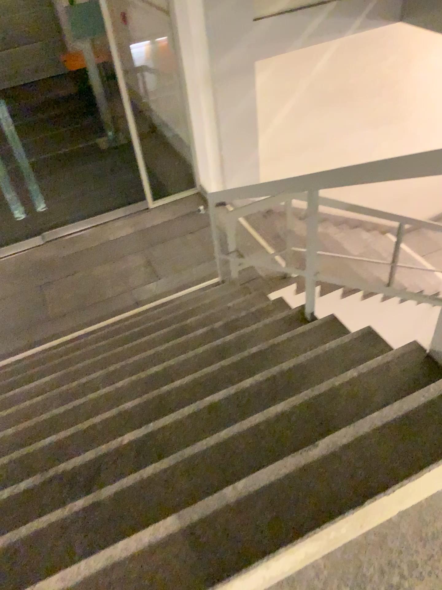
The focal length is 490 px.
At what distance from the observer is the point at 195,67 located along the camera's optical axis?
468 centimetres

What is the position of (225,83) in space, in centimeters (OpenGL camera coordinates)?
(6, 203, -484)

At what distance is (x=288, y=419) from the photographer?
188 cm

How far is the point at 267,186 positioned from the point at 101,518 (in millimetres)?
1666

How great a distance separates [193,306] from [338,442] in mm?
2399

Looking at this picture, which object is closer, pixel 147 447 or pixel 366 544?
pixel 366 544

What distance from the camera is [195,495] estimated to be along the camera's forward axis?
167 cm

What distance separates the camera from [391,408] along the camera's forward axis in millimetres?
1663

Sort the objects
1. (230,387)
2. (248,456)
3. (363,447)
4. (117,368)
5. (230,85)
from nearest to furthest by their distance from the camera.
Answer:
(363,447)
(248,456)
(230,387)
(117,368)
(230,85)

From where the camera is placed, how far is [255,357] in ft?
8.31

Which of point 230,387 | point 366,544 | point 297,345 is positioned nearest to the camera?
point 366,544

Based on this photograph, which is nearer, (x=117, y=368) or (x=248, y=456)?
(x=248, y=456)

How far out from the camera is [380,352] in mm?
2203

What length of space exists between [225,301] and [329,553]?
8.71ft

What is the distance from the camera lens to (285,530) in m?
1.39

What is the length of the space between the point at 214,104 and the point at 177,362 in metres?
3.13

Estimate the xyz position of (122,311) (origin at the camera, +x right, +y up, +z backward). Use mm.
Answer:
(-876, -200, -4375)

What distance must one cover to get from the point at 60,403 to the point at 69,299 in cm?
211

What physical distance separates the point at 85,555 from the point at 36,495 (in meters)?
0.45

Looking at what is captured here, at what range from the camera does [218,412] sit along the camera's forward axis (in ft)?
6.86

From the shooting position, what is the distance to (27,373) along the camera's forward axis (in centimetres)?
349

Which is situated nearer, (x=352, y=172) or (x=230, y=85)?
(x=352, y=172)

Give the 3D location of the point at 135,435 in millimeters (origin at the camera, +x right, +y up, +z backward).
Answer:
(-360, -628, -2094)
